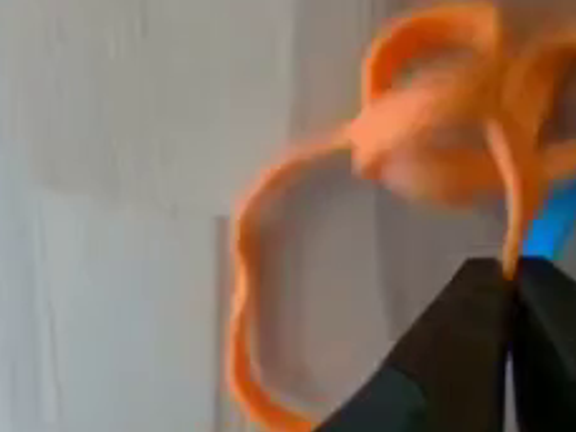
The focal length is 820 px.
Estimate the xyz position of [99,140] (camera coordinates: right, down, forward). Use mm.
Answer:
(-29, -12, 136)

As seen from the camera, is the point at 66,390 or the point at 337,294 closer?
the point at 337,294

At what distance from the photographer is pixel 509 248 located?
104mm

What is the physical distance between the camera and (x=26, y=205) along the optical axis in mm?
146

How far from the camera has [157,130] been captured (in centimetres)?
13.3

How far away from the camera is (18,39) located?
134mm

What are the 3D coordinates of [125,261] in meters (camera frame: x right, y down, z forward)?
(-0.026, 0.007, 0.145)

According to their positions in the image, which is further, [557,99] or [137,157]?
[137,157]

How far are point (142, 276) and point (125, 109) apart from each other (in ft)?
0.10

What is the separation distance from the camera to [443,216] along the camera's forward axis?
0.404 feet

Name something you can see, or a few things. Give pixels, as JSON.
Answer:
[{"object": "orange rubber band", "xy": [445, 130]}]

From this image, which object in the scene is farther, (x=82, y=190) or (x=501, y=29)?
(x=82, y=190)

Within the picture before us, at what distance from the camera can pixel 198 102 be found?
0.421 feet

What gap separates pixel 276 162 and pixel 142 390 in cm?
5.3

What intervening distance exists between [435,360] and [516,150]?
0.04 meters

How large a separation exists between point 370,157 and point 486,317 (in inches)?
1.43

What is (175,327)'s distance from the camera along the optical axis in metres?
0.15

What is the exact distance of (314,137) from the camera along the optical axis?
0.409 ft
